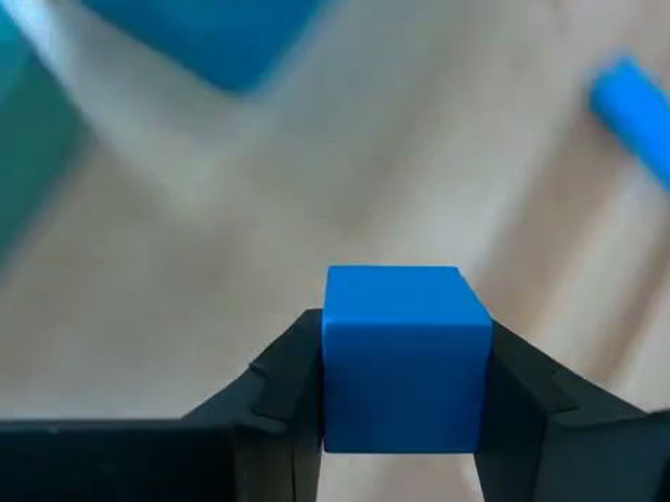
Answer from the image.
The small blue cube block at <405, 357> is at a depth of 81 millimeters.
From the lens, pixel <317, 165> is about 233 millimeters away.
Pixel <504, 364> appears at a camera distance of 75 millimeters.
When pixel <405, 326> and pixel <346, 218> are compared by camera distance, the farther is pixel <346, 218>.
